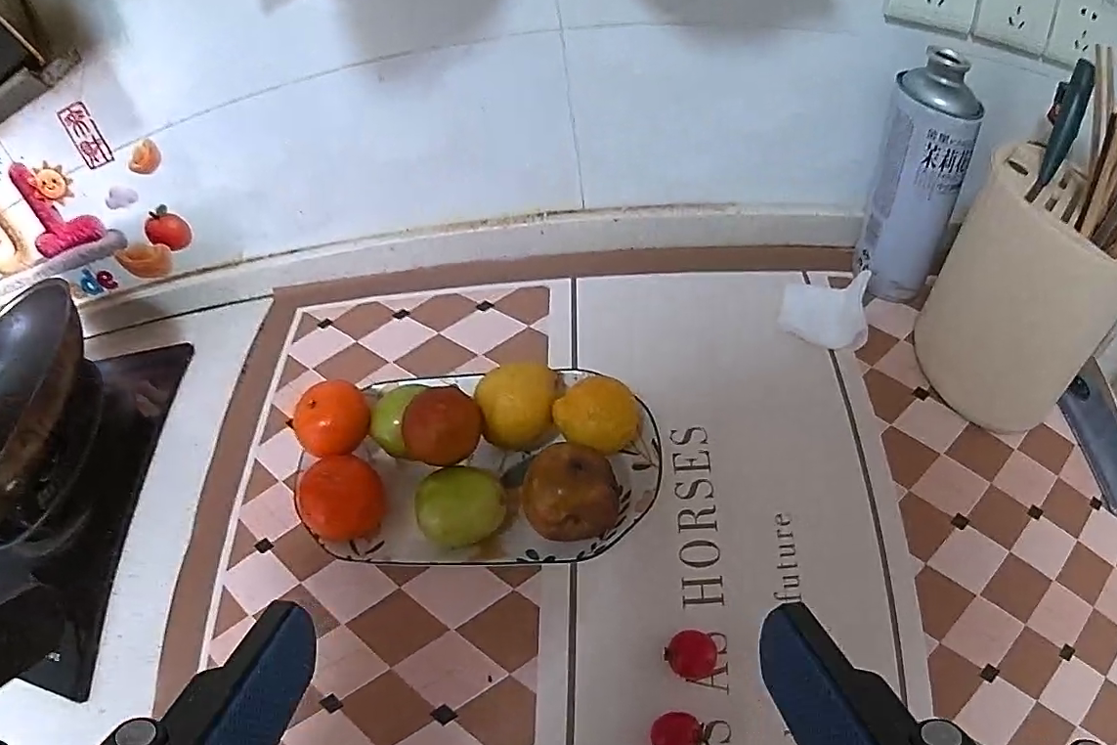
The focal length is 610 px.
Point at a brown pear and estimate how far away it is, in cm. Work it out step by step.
Pixel: (568, 490)
Endpoints: (520, 492), (620, 492)
Size in pixels = 620 − 520 = 100 px
Physical size ≈ 6.2 cm
Depth = focal length × physical size ÷ size in pixels = 610 × 6.2 ÷ 100 = 37.8 cm
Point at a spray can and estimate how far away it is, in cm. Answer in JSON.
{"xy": [921, 168], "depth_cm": 37.5}
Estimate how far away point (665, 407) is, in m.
0.472
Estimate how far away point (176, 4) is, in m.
0.332
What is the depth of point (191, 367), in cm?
58.4
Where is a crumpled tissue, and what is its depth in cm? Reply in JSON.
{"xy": [822, 313], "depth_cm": 48.6}
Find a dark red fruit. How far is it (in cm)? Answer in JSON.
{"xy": [441, 424], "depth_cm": 38.7}
